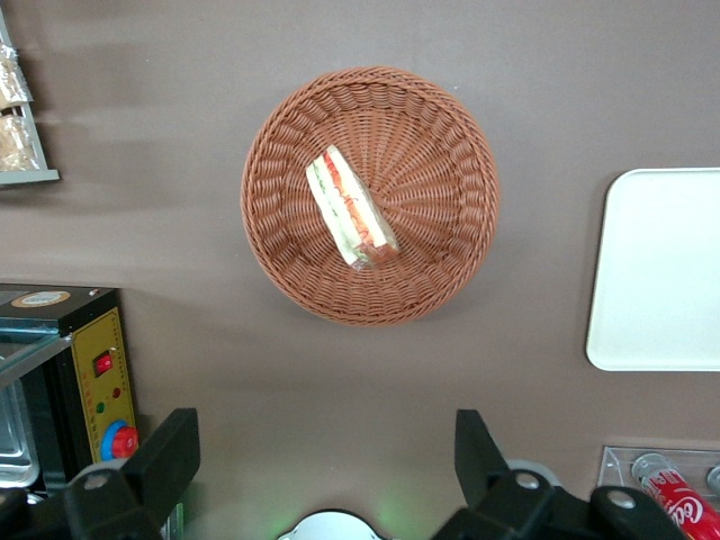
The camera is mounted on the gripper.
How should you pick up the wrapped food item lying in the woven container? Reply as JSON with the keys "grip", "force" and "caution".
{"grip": "close the jaws across its narrow sides near the middle", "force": "gentle", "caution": "avoid squashing the filling or tearing the clear wrap"}
Give the horizontal offset in the image from the fingertips to the point at column 351, row 214. Tell me briefly.
From here, 0.2 cm right.
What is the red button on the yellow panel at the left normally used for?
Stopping a machine in an emergency
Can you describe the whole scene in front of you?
You are looking down at a grey surface with a round brown wicker basket holding a wrapped food item, and a white rectangular tray to its right. A black machine with a yellow control panel is at the left, below part of a rack with clear-wrapped items. Your dark gripper fingers show along the bottom edge, and a red Coca-Cola container lies in a clear holder at the lower right.
Operator check: the basket at column 443, row 181 left or right of TCP? Tell me briefly.
My answer: right.
